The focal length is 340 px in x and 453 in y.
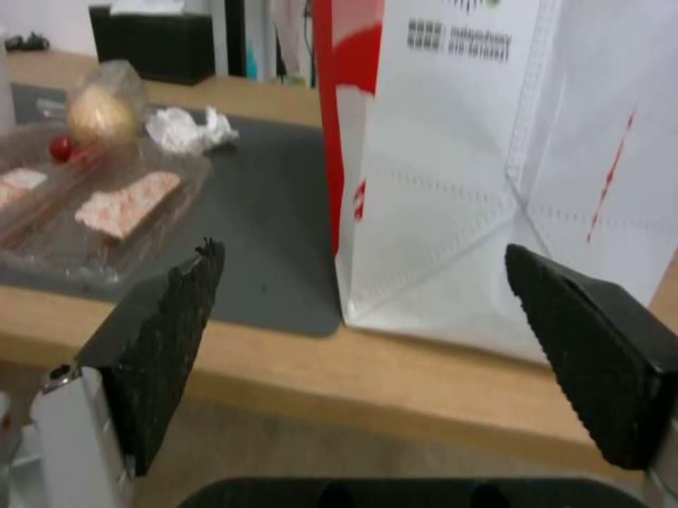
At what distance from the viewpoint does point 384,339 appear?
10.31 inches

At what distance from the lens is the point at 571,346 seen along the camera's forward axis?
0.299 feet

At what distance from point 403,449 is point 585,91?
0.195 metres

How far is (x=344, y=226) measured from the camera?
0.253 metres

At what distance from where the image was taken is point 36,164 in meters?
0.388

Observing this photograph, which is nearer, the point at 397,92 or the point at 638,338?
the point at 638,338

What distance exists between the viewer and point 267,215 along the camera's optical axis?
14.81 inches

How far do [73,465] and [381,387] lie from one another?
0.194m

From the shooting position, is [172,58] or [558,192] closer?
[558,192]

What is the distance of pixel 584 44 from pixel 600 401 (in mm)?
159

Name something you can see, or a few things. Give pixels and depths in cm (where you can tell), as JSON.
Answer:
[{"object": "crumpled tissue", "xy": [188, 130], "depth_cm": 44.9}, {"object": "clear clamshell tray", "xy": [63, 243]}, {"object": "takeout bag", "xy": [508, 161], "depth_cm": 20.4}]

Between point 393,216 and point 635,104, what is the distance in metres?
0.136

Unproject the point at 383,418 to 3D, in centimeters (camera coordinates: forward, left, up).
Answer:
(22.7, -2.9, -8.3)

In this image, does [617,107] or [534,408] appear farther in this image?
[534,408]

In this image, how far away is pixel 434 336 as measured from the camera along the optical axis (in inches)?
9.86

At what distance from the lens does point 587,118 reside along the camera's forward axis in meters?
0.187

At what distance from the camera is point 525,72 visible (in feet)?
0.617

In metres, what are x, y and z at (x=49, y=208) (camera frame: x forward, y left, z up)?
(0.327, 0.280, 0.031)
